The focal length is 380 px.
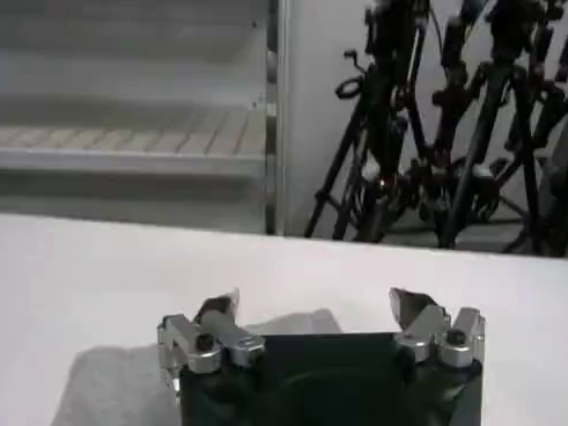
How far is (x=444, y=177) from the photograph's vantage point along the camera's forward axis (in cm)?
89.4

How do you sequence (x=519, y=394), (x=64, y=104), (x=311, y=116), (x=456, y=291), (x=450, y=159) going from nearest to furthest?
(x=519, y=394)
(x=456, y=291)
(x=450, y=159)
(x=64, y=104)
(x=311, y=116)

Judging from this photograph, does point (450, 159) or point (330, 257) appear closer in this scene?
point (330, 257)

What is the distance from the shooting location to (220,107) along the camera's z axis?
3.485ft

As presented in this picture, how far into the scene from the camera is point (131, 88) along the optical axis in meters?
1.059

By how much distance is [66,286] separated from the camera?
31.5cm

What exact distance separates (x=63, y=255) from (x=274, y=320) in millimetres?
206

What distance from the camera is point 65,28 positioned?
99.9 centimetres

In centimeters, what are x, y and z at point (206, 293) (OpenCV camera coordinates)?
(-6.2, 6.4, 31.0)

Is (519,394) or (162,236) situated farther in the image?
(162,236)

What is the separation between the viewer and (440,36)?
3.645 ft

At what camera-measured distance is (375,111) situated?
788 mm

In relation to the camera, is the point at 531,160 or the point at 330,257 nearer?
the point at 330,257

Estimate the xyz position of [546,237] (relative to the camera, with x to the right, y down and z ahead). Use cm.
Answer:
(71.6, 6.7, 99.2)

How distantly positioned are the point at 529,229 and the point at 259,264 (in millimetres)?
1016

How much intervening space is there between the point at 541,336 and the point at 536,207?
87.3cm

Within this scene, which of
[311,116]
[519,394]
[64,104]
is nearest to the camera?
[519,394]

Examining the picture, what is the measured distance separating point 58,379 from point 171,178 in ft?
3.125

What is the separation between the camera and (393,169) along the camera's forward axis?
0.774 meters

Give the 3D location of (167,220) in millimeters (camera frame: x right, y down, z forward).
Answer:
(-363, 24, 1221)

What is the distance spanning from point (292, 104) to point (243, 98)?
16.3cm

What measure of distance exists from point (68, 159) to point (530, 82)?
1.043 m

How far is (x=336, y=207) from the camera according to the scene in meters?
1.180
